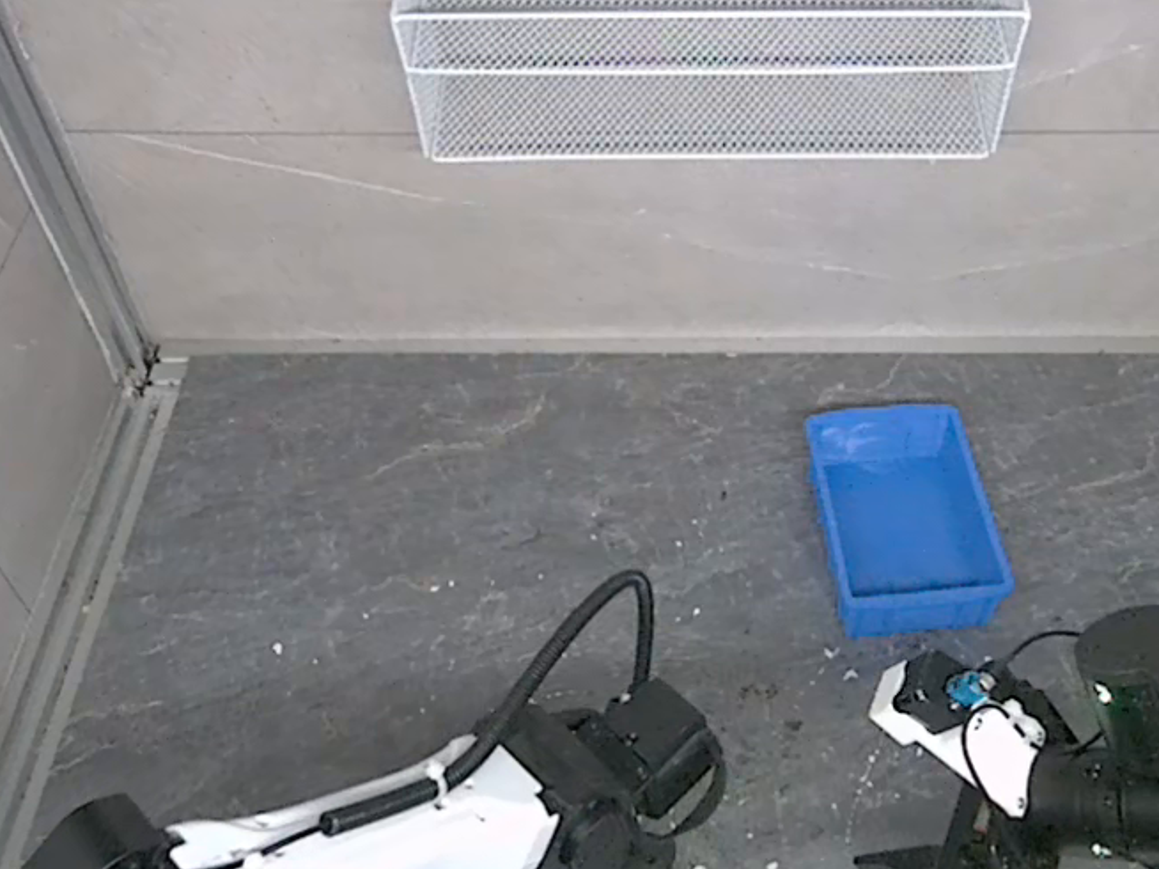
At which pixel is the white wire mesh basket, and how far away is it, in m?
(899, 50), 0.905 m
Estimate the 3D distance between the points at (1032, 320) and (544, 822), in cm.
83.9
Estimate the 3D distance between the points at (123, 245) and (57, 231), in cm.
7.6
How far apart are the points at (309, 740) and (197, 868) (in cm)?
51.6
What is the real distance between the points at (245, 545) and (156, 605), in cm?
8.5
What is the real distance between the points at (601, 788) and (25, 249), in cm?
77.5
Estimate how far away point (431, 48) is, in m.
0.91
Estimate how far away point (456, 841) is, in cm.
55.7
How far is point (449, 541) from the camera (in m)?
1.09
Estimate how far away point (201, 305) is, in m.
1.23
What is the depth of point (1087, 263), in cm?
120.2
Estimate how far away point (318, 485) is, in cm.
113.4
